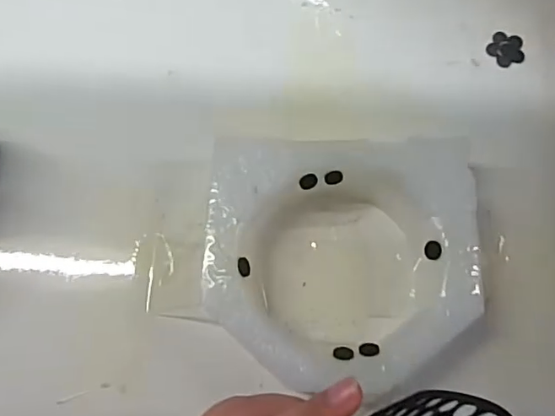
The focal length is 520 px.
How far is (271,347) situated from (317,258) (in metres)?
0.069

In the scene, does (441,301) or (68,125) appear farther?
(68,125)

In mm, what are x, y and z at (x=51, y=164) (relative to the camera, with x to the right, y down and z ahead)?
(-141, -27, 326)

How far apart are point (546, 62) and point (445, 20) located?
75 millimetres

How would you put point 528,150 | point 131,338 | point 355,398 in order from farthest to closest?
point 528,150, point 131,338, point 355,398

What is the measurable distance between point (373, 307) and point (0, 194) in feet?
0.764

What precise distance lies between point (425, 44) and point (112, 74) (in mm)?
216

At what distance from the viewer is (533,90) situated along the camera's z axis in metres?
0.357

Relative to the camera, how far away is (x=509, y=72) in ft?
1.188

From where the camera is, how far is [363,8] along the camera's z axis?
370 millimetres

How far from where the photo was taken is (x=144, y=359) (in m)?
0.293

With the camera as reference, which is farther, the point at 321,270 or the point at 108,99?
the point at 108,99

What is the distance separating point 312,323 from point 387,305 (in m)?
0.045

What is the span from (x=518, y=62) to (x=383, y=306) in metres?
0.200

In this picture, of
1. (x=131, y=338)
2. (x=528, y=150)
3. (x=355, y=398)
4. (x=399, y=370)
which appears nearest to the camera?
(x=355, y=398)

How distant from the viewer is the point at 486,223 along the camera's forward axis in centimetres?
32.2

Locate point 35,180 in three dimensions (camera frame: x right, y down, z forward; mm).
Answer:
(-148, -17, 322)

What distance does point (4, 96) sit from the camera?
1.104ft

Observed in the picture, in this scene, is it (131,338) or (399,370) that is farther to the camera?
(131,338)

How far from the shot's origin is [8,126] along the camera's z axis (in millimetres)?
332

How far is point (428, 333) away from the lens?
26.9 centimetres

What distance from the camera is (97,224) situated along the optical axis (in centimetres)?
31.5

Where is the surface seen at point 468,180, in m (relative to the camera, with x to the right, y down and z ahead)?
(0.108, -0.016, 0.296)
